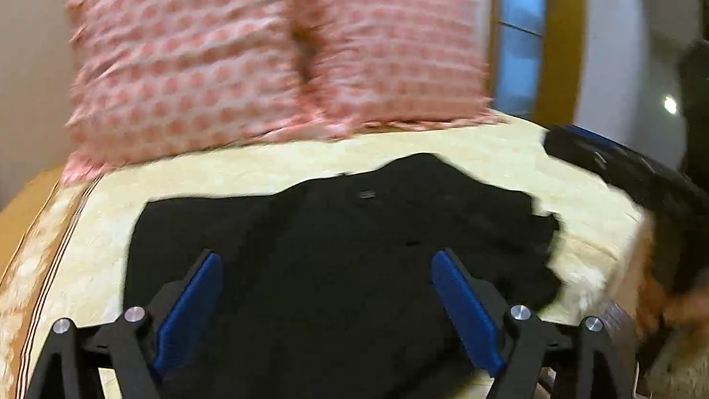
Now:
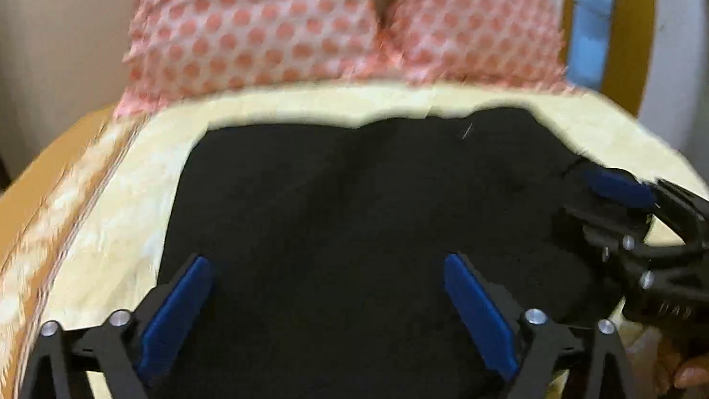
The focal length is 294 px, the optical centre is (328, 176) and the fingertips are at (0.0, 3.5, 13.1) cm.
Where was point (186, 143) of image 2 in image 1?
[131, 211]
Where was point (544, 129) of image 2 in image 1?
[453, 170]
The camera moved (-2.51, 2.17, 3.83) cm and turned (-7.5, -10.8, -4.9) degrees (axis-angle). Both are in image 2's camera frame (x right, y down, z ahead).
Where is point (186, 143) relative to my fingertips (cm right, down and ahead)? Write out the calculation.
Same point in image 1: (131, 211)
Lens distortion: too large to triangulate
Estimated depth: about 29.7 cm
Right of the camera: about -15.7 cm
Down from the camera: about -3.6 cm
Offset = (right, down, depth) - fingertips = (-15.7, -3.6, 29.7) - (0.0, 3.5, 13.1) = (-15.7, -7.1, 16.6) cm
If I closed now, would that point be between the fingertips? no
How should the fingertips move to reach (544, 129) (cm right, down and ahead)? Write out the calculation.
Same point in image 1: (453, 170)
Lens distortion: too large to triangulate
Estimated depth: about 21.1 cm
Right of the camera: about 19.6 cm
Down from the camera: about -4.2 cm
Offset = (right, down, depth) - fingertips = (19.6, -4.2, 21.1) - (0.0, 3.5, 13.1) = (19.6, -7.7, 8.0) cm
If I closed now, would that point be between the fingertips? no
